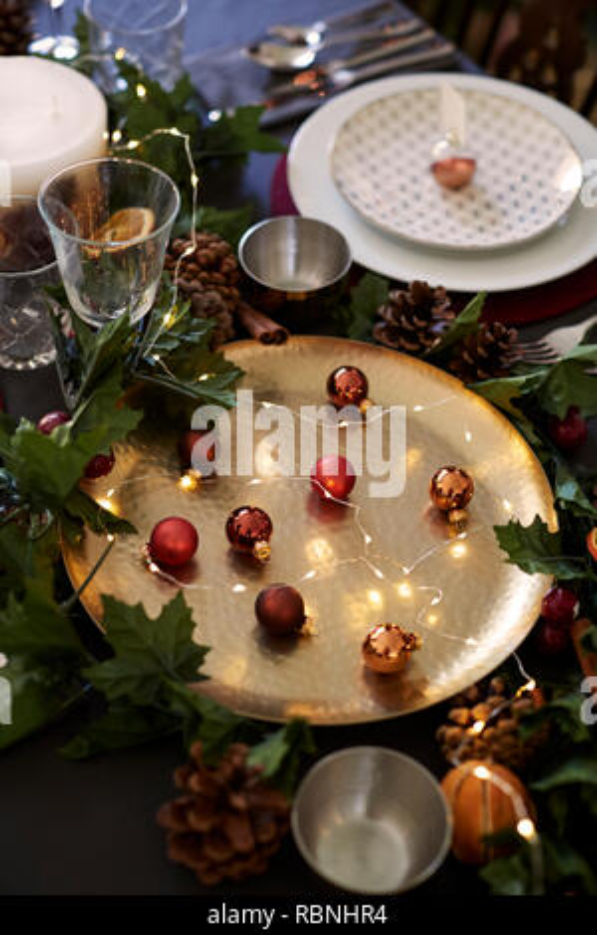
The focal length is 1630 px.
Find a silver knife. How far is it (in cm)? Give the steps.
Position in the image: (353, 78)
Edges: (261, 116), (454, 46)
Span in the image = √((454 - 261)² + (116 - 46)²) = 205 px
True span ≈ 18.4 cm
Depth = focal length · true span / span in the image = 1630 · 18.4 / 205 = 146.3 cm
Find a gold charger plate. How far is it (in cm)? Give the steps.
Position in the image: (339, 548)
Edges: (68, 563), (554, 524)
Span in the image = √((554 - 68)² + (563 - 524)²) = 488 px
True span ≈ 32.1 cm
Depth = focal length · true span / span in the image = 1630 · 32.1 / 488 = 107.2 cm
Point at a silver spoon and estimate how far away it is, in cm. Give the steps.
Position in the image: (311, 52)
Edges: (253, 60), (420, 26)
Span in the image = √((420 - 253)² + (60 - 26)²) = 170 px
True span ≈ 15.3 cm
Depth = focal length · true span / span in the image = 1630 · 15.3 / 170 = 146.7 cm
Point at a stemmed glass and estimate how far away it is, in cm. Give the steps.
Position in the image: (110, 233)
Edges: (108, 158), (110, 319)
Span in the image = √((110 - 108)² + (319 - 158)²) = 161 px
True span ≈ 11.0 cm
Depth = focal length · true span / span in the image = 1630 · 11.0 / 161 = 111.4 cm
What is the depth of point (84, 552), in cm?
106.5
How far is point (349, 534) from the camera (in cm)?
109.4
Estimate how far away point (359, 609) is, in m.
1.06
